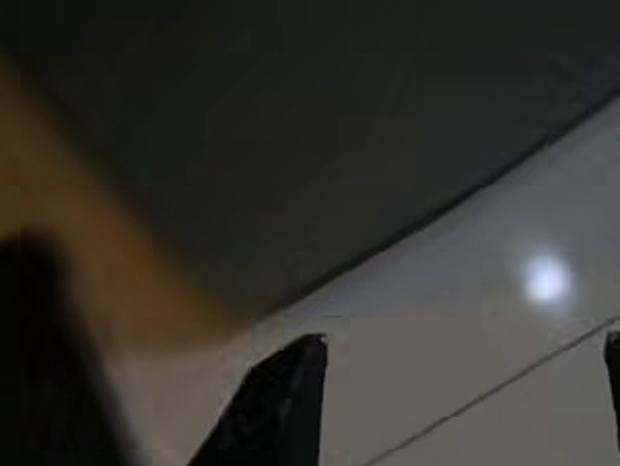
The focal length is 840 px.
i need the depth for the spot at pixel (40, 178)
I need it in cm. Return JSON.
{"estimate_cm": 91.6}

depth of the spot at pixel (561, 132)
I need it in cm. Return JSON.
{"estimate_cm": 82.6}

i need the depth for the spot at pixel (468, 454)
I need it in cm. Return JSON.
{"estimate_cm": 71.9}

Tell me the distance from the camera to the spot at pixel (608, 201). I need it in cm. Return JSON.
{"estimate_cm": 79.3}

